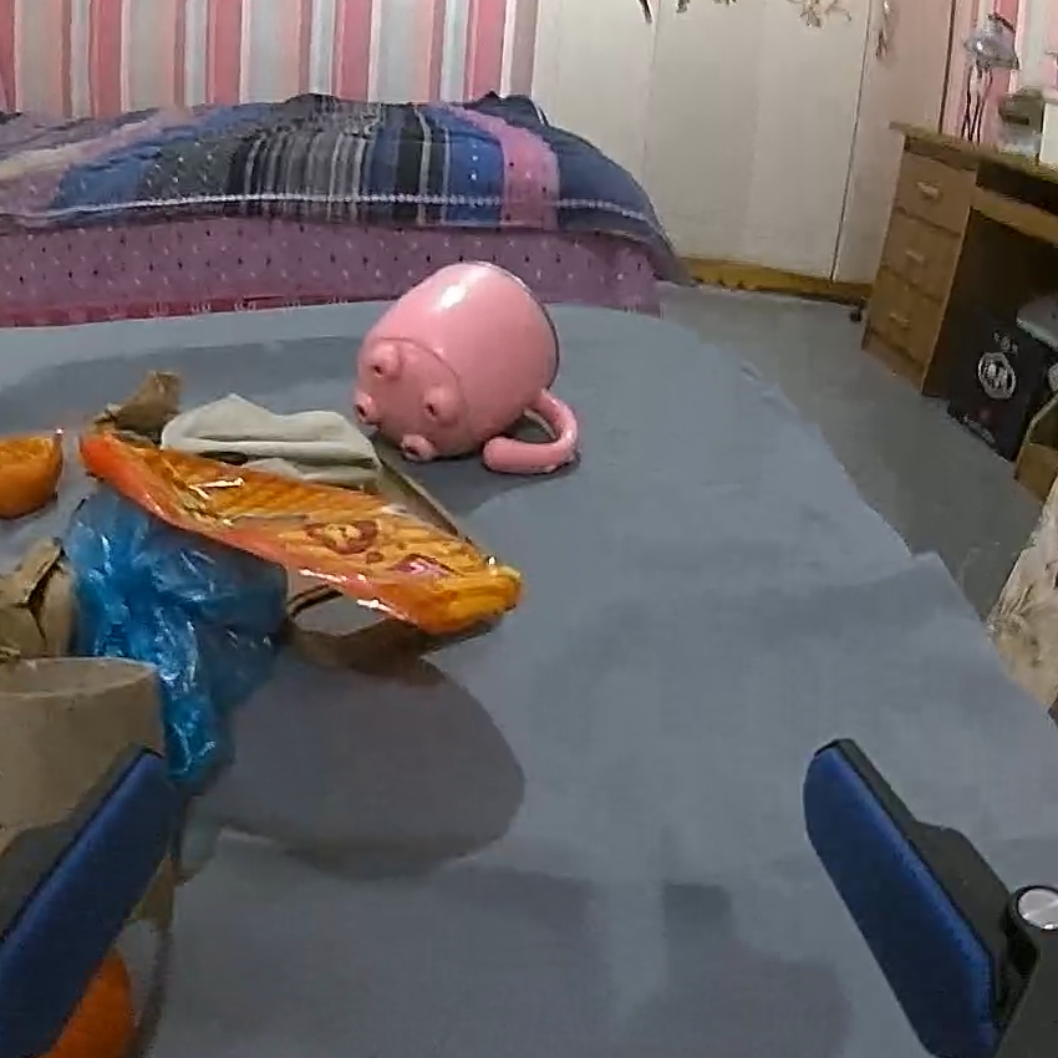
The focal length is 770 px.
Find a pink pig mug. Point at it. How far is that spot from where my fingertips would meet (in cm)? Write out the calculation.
Where the fingertips would meet: at (491, 734), depth ≈ 12.9 cm
Pink pig mug: at (458, 359), depth ≈ 31.2 cm
Ahead = object depth - fingertip depth = 31.2 - 12.9 = 18.3 cm
Right of the fingertips ≈ -1.2 cm
Down from the fingertips ≈ -10.4 cm
Total distance = √(ahead² + right² + down²) = √(18.3² + (-1.2)² + (-10.4)²) = 21.1 cm
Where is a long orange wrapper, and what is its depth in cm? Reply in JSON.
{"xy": [361, 544], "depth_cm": 20.0}
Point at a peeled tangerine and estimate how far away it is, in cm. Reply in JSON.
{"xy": [9, 477], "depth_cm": 27.6}
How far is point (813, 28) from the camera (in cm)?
210.0
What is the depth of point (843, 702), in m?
0.23
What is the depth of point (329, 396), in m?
0.38
